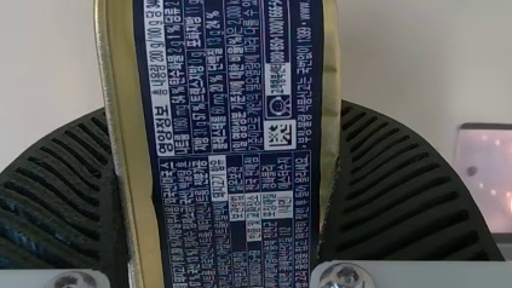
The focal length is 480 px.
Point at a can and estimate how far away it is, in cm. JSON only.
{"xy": [231, 138], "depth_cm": 9.6}
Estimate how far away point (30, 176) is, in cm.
9.3
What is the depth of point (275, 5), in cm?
9.0
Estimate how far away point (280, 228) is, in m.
0.10
